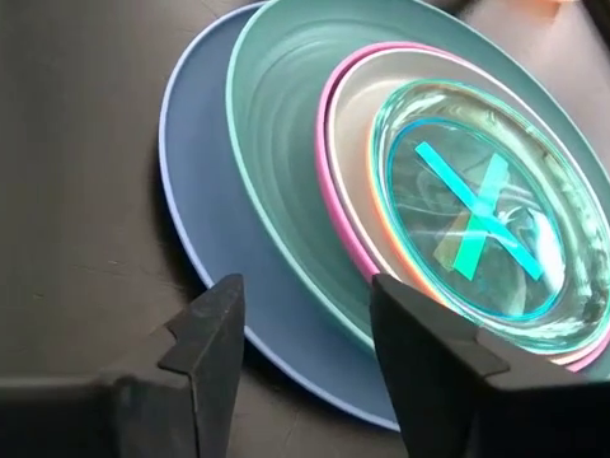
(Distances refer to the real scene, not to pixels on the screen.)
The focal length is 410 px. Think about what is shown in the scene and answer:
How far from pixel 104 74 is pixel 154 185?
0.230 feet

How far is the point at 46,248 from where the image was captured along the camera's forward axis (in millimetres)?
157

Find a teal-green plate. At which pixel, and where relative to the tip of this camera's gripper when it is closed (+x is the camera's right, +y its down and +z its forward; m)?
(284, 209), offset (-0.010, -0.027, 0.075)

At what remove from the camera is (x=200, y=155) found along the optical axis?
0.622 ft

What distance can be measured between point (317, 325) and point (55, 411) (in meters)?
0.149

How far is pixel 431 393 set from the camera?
0.077 meters

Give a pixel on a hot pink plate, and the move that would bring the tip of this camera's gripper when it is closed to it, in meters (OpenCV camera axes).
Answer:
(332, 191), offset (0.010, -0.034, 0.063)

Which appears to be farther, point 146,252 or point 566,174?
point 566,174

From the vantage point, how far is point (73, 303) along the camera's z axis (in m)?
0.152

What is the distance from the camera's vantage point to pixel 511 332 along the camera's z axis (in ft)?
0.637

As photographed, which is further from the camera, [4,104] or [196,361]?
[4,104]

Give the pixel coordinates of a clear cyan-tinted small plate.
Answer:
(488,235)

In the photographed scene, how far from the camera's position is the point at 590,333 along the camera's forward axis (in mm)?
206

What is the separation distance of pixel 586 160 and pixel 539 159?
0.037 meters

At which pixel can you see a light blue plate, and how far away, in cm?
(205, 191), 18.2 cm

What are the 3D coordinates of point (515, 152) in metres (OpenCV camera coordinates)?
(0.128, -0.047, 0.263)

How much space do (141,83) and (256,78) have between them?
0.207 ft

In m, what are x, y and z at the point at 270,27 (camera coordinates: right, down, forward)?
(-0.019, -0.106, 0.215)

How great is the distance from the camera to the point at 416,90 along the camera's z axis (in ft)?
0.752

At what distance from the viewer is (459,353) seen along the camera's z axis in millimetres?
68

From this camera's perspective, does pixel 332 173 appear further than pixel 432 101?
No
